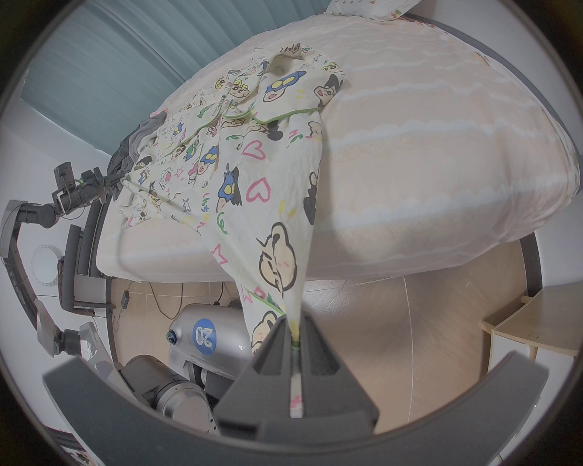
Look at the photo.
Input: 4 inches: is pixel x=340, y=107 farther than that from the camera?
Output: yes
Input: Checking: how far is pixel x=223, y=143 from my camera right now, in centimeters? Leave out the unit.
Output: 16.7
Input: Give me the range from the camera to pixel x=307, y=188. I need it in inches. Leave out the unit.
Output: 4.1
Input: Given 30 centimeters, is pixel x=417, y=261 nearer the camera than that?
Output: yes
